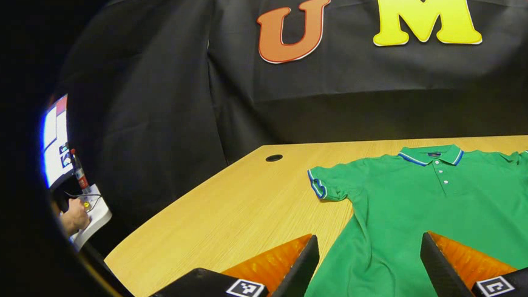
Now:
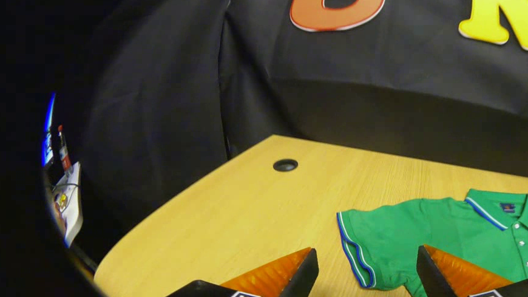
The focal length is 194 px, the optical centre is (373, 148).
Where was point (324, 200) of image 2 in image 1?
[301, 166]
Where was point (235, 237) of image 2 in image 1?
[244, 190]
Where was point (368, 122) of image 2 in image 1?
[327, 121]
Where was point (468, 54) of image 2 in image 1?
[383, 57]
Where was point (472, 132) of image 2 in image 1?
[402, 111]
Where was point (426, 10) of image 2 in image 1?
[349, 35]
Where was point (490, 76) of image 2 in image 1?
[403, 69]
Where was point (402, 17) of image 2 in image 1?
[334, 44]
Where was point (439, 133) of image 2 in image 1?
[378, 117]
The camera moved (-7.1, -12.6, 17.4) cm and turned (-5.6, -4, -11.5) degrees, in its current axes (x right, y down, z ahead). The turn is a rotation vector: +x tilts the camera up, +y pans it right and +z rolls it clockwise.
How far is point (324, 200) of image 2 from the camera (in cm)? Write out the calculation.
Match in image 1: (301, 166)
Lens distortion: too large to triangulate
Depth by eye ≈ 30.1 cm
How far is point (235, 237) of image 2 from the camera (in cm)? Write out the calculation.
Match in image 1: (244, 190)
Lens distortion: too large to triangulate
Depth by eye ≈ 19.1 cm
